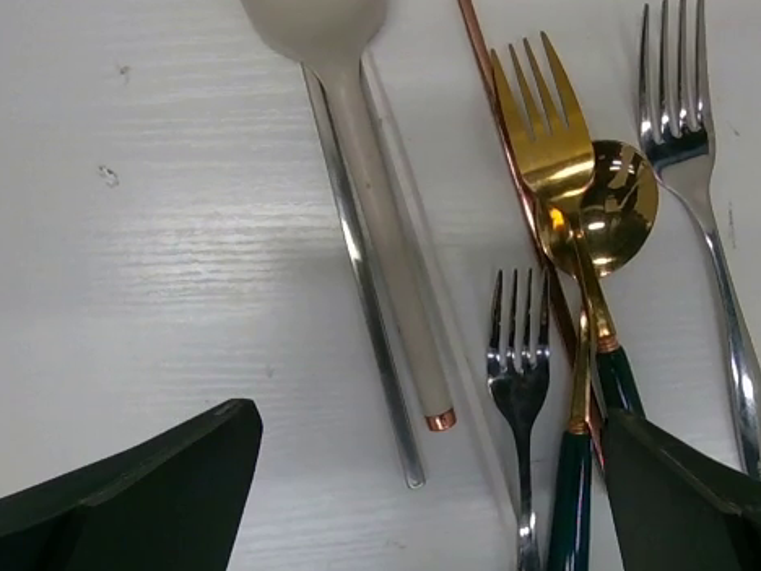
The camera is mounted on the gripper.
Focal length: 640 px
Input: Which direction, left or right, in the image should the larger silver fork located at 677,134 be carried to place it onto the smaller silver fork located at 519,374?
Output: left
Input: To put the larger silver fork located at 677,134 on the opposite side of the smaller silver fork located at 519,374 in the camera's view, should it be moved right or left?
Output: left
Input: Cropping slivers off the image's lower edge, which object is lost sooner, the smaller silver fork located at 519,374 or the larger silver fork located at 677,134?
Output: the smaller silver fork
